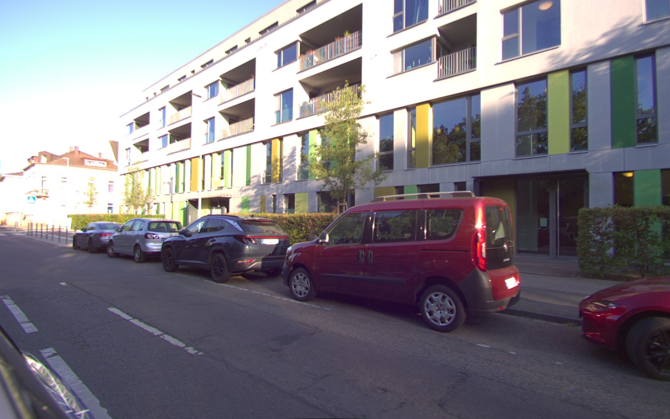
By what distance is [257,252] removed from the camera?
8105 mm

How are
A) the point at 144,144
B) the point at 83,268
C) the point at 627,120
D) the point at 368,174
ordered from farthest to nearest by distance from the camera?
the point at 144,144 > the point at 368,174 > the point at 627,120 > the point at 83,268

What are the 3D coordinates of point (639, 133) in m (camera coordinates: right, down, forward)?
(10.01, -2.34, 11.24)

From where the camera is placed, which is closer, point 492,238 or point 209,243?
point 492,238

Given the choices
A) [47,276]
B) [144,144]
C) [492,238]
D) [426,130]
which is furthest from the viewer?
[144,144]

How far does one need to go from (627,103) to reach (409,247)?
11.4 meters

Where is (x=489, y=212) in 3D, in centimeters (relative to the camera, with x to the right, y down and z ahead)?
(203, 5, 443)

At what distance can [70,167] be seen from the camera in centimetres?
5418

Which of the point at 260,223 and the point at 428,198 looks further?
the point at 260,223

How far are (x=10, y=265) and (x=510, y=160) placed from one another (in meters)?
17.0

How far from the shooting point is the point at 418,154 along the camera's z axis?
64.8ft

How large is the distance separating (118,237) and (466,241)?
525 inches

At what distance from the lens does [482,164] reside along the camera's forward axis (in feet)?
47.1

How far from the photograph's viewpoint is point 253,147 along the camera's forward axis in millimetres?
25008

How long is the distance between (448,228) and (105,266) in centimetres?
967

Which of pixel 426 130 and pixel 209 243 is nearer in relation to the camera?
pixel 209 243

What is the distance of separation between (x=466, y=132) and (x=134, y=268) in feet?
43.9

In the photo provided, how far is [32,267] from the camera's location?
954 centimetres

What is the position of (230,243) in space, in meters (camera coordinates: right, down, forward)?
(-2.29, 0.79, 8.02)

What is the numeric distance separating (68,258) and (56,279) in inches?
200

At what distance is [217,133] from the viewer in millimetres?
28155

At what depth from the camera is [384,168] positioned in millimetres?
17440

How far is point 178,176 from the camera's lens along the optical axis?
3286cm
